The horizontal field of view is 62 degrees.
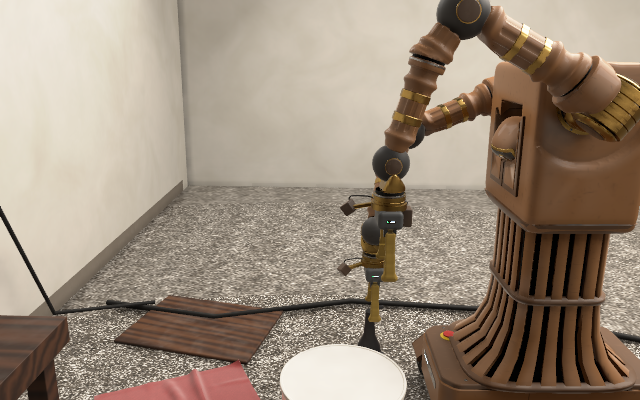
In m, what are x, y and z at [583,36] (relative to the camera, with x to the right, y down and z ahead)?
(1.761, -1.093, 3.535)

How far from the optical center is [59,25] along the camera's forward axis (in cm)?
196.0

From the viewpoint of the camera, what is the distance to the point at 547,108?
106.0 cm

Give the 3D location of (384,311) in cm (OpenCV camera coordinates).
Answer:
(24.5, 42.4, 201.1)

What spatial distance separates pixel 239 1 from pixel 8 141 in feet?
7.253

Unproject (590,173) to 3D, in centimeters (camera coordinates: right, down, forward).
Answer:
(55.4, -5.4, 108.3)

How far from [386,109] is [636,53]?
1.709 metres

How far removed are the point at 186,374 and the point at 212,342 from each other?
169mm

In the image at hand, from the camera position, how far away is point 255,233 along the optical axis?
2854 mm

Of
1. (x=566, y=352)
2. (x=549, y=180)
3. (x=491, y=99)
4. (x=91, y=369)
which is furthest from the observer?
(x=91, y=369)

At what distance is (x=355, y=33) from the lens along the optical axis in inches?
139.69

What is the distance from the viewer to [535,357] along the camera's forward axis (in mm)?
1232

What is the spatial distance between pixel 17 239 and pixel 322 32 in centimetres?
249.6

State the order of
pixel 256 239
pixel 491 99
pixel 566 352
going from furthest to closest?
pixel 256 239, pixel 491 99, pixel 566 352

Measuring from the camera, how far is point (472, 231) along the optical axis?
9.620 ft

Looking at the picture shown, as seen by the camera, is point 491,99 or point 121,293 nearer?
point 491,99

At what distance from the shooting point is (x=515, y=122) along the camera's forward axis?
1196 mm

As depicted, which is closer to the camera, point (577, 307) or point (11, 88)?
point (577, 307)

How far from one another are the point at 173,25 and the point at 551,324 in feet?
9.839

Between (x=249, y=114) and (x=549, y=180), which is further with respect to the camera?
(x=249, y=114)

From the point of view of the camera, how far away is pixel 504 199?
4.128 ft

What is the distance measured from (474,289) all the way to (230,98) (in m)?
2.218

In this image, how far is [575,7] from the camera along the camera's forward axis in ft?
11.439
